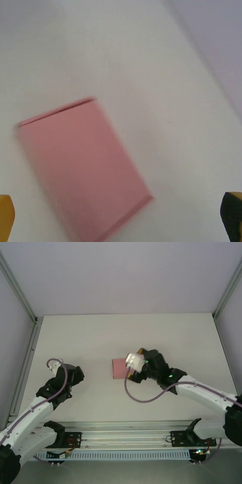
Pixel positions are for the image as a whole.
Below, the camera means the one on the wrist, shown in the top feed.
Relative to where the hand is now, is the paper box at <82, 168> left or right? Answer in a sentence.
With respect to the fingers, the paper box at <82, 168> is located on the left.
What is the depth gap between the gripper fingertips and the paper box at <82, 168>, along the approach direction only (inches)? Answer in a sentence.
The forward offset of the paper box at <82, 168> from the gripper's fingertips along the approach axis is 5.6 inches.
